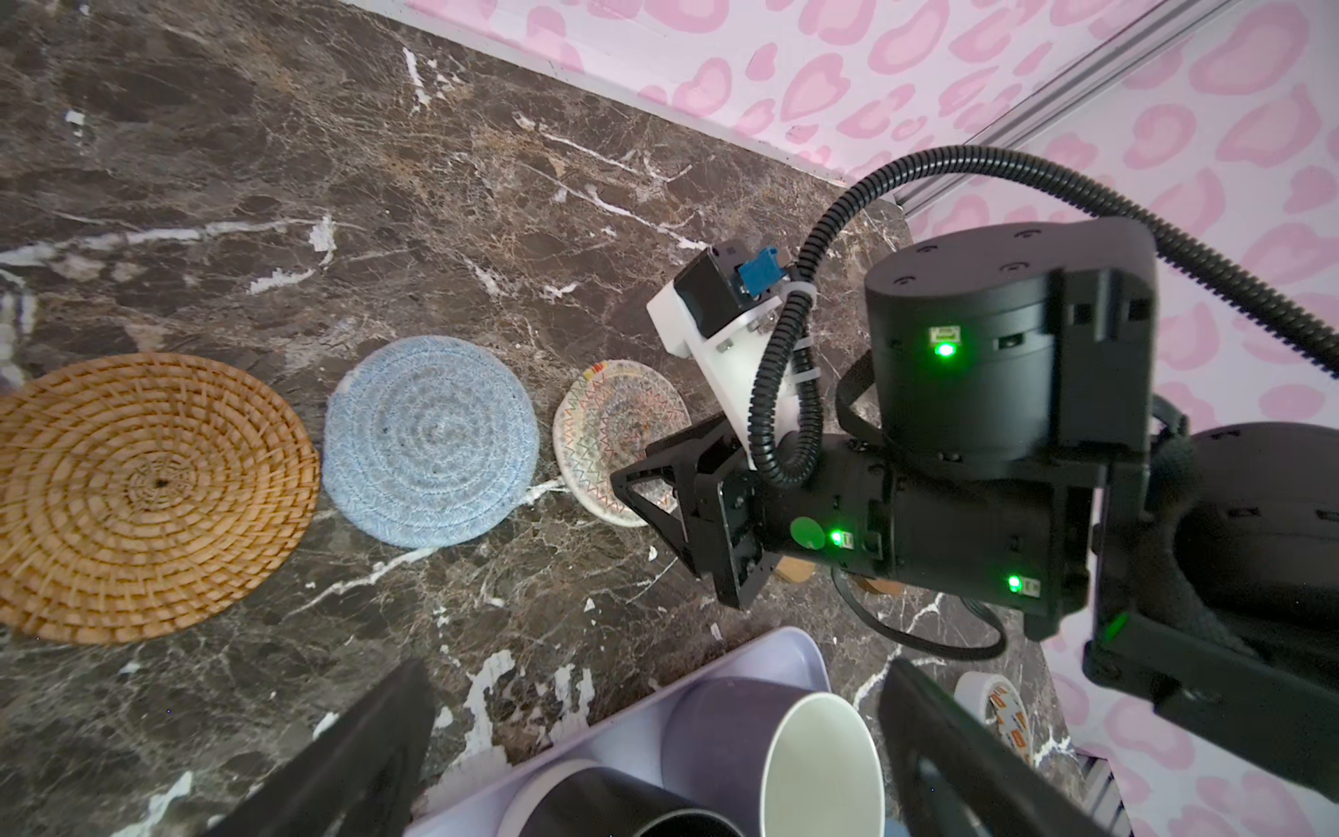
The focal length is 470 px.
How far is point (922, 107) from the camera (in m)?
0.545
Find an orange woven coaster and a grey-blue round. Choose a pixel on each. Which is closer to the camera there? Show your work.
Orange woven coaster: pixel (160, 466), depth ≈ 19.0 cm
Grey-blue round: pixel (429, 413), depth ≈ 24.9 cm
Compare the depths: 19.0 < 24.9
Closer: orange woven coaster
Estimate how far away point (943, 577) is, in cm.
17.1
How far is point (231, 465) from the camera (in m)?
0.202
